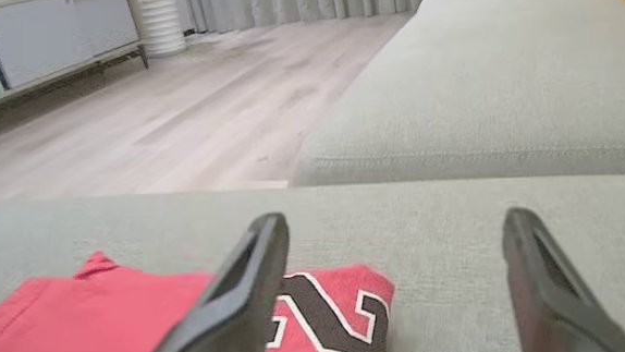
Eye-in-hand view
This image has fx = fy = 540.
Camera distance of pixel (576, 150)? Use inches. Reply in plain English.

Looks like 20.9 in.

What's the camera's distance to pixel (376, 298)? Use inches. Reply in plain English.

Maybe 9.8 in.

which is nearer, pixel (530, 282) or pixel (497, 71)
Reply in plain English.

I'd say pixel (530, 282).

Estimate, in the real 3D scene, the distance from pixel (162, 129) to pixel (497, 71). Use inches. Reply in plain English.

61.5 in or so.

I'd like to know the distance between pixel (321, 58) and pixel (244, 338). Use inches. Reply in plain English.

Around 105.2 in, point to point.

State how much farther from the camera pixel (321, 58) is than pixel (244, 338). Use inches. Reply in plain English.

It's 102.4 in farther away.

Calculate the distance from pixel (376, 298) to pixel (576, 150). Use inches. Reply in plain English.

It's about 15.1 in.

Please report the distance between the lens and pixel (162, 129). Use inches. Reply in plain English.

Close to 80.8 in.

